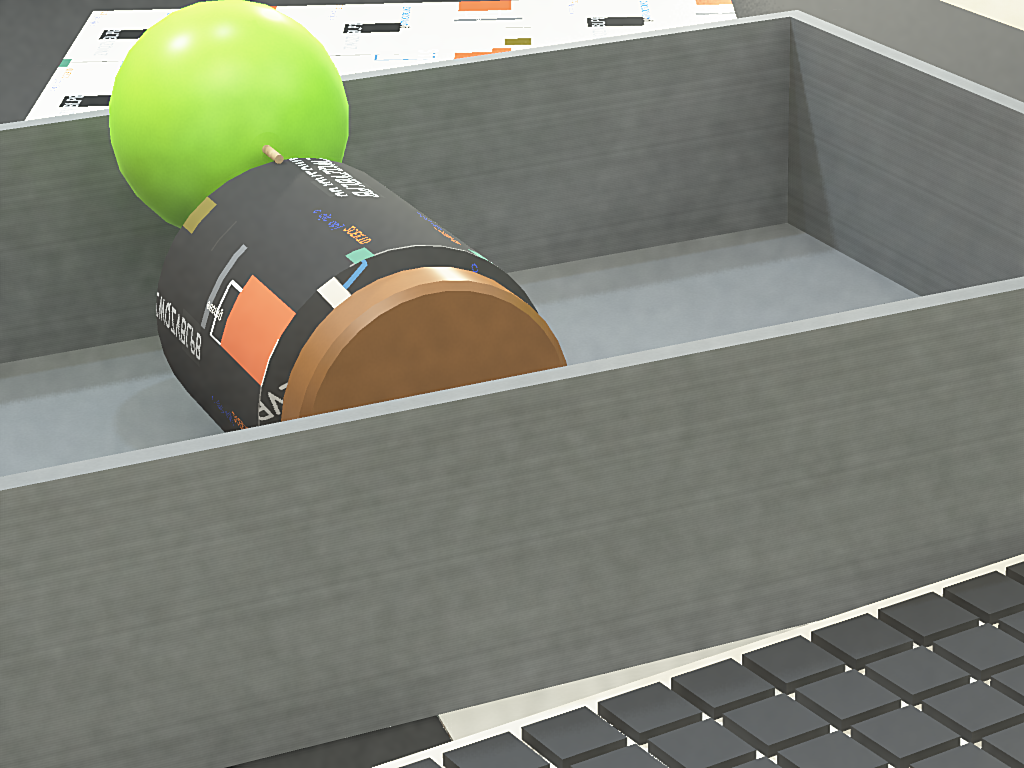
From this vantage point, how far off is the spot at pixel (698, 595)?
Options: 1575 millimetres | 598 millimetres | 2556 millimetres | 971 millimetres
598 millimetres
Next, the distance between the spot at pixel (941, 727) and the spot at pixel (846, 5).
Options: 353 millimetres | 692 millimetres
692 millimetres
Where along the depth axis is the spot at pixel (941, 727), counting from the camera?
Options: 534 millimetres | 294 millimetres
534 millimetres
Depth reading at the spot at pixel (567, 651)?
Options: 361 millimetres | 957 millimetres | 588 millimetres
588 millimetres
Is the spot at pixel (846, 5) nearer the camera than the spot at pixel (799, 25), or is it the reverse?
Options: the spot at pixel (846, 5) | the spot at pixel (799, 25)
the spot at pixel (799, 25)
